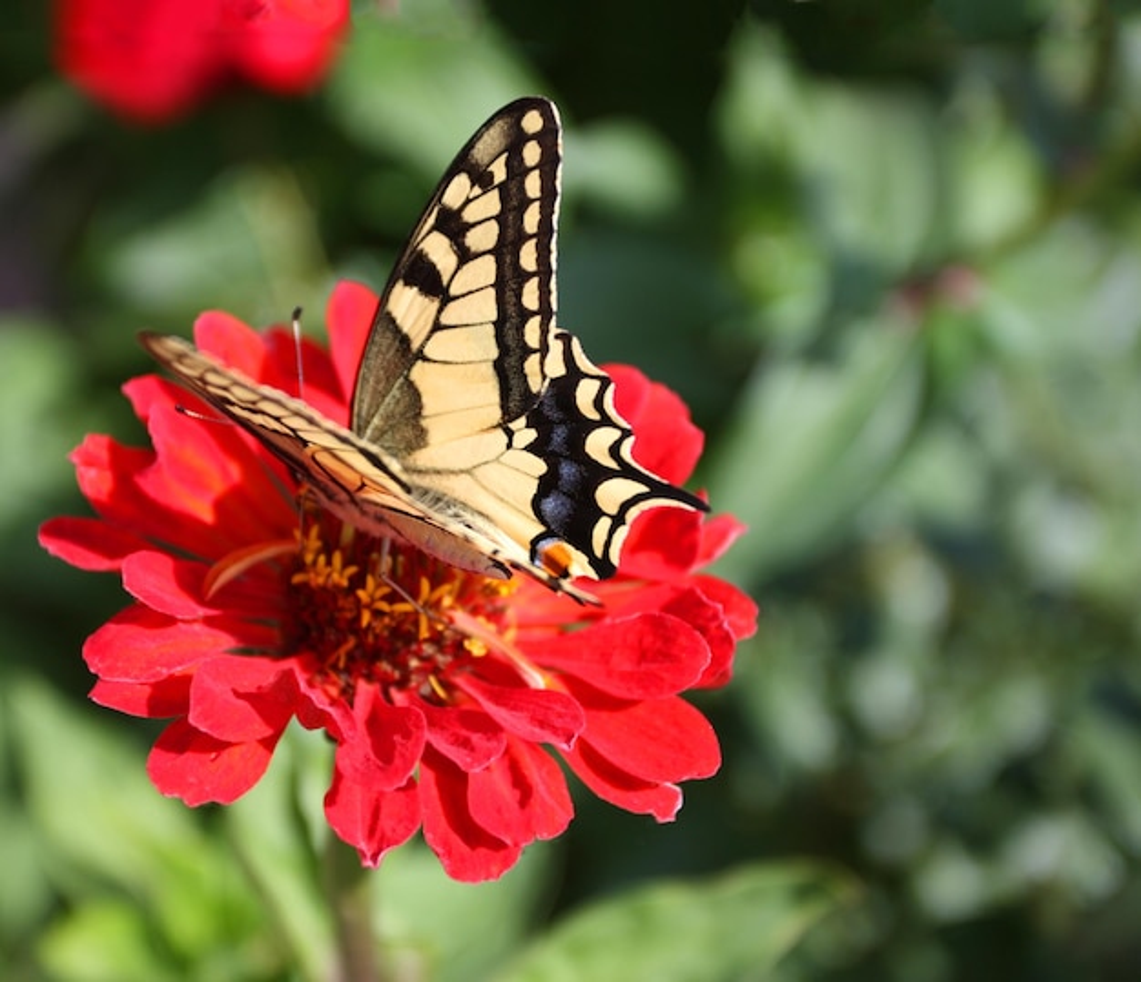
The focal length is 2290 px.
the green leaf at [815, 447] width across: 0.02 m.
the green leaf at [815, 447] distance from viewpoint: 0.32 m.
